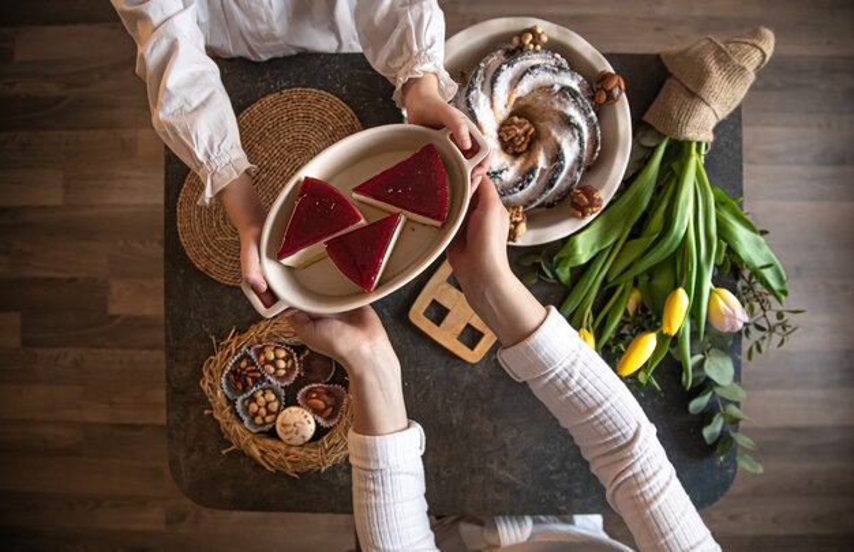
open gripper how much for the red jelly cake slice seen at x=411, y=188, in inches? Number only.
2.6
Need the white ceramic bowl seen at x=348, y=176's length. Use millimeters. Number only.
299
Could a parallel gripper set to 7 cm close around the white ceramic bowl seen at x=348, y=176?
No.
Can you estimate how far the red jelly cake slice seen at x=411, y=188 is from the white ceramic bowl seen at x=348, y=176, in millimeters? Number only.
85
